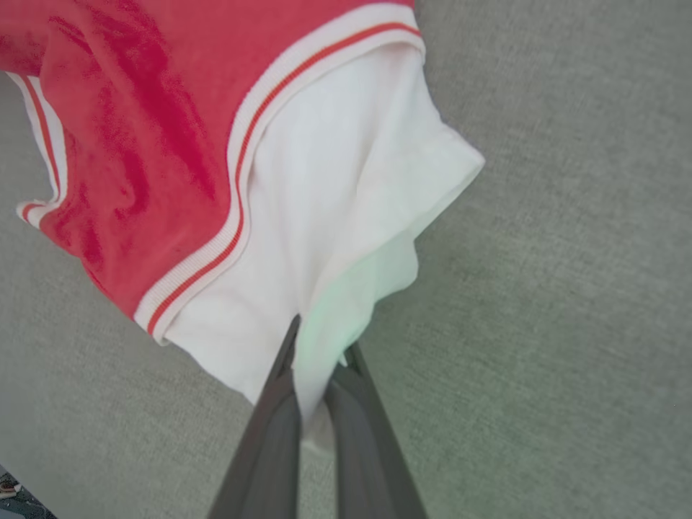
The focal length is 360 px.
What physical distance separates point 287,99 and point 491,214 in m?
0.084

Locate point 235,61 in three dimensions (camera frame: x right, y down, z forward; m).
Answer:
(-0.043, -0.076, 0.133)

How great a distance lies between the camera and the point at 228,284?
0.133 metres

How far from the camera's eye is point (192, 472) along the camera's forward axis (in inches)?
6.06

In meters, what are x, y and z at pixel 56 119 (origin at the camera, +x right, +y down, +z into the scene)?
(-0.141, -0.069, 0.159)

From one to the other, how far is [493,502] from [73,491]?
7.88 inches

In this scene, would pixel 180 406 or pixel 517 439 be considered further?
pixel 180 406

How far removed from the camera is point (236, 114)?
0.423 feet

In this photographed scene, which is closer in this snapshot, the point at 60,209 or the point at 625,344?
the point at 625,344

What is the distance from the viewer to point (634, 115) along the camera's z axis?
137mm

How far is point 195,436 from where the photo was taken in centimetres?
15.3

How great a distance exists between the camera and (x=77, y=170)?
153 mm

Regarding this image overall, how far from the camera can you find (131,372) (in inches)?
6.25

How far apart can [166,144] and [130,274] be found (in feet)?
0.184

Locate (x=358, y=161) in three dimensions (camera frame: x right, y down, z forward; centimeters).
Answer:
(0.4, -3.2, 11.8)

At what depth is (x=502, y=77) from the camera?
14.3 centimetres

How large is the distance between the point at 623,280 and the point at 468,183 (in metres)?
0.062

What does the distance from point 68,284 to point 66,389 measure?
5.4cm

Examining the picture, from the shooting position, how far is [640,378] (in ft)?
0.426

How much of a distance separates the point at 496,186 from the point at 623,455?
10.2cm
